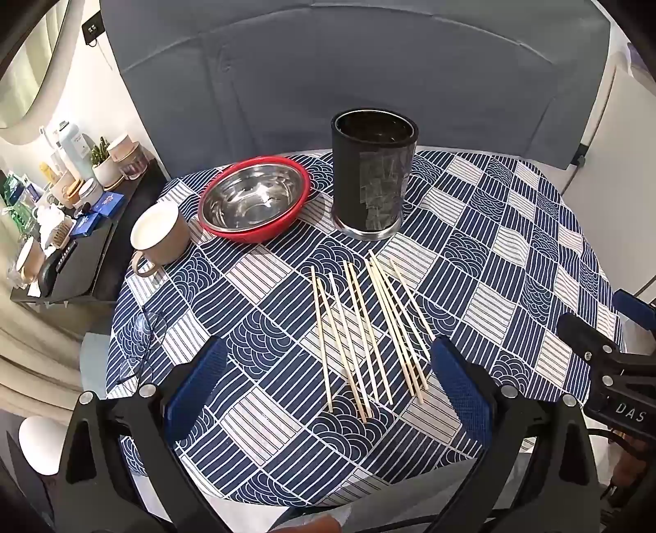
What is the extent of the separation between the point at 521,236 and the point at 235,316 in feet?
1.614

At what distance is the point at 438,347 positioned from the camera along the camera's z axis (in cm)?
10.2

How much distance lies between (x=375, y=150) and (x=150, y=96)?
1.500 feet

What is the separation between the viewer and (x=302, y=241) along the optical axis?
1.230 ft

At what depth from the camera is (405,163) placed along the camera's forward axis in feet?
0.887

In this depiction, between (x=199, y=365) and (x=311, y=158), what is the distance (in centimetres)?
48.0

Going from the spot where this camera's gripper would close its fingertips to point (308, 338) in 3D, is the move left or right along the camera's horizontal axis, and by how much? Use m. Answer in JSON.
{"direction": "left", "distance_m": 0.022}

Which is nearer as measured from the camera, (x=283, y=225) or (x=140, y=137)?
(x=283, y=225)

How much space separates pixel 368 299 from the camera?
32.1cm

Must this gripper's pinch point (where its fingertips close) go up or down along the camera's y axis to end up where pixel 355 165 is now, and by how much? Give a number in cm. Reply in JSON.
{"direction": "up", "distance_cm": 15.1}

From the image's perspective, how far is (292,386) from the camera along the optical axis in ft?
0.874

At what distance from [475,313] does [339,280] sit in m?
0.196

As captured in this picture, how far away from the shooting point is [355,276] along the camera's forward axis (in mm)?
336

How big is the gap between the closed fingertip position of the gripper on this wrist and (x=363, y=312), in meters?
0.185

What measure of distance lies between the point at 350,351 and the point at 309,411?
86 mm

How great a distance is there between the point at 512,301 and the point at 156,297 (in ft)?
1.799

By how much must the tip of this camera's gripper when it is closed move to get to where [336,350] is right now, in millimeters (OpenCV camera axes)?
(12, 63, 157)

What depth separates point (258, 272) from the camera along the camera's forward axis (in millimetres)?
349

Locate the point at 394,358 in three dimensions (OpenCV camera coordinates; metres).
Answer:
(0.080, 0.107, 0.278)

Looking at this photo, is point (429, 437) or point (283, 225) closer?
point (429, 437)

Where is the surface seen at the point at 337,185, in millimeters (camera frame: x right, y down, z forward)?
(14, -111, 329)

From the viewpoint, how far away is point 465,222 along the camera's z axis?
0.384 metres

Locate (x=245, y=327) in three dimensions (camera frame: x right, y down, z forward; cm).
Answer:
(-10.5, 7.8, 30.7)

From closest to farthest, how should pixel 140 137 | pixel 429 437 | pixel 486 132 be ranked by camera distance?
pixel 429 437
pixel 140 137
pixel 486 132

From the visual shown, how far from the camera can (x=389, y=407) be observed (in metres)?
0.247

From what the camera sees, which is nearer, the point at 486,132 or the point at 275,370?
the point at 275,370

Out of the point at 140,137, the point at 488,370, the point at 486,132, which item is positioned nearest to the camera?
the point at 488,370
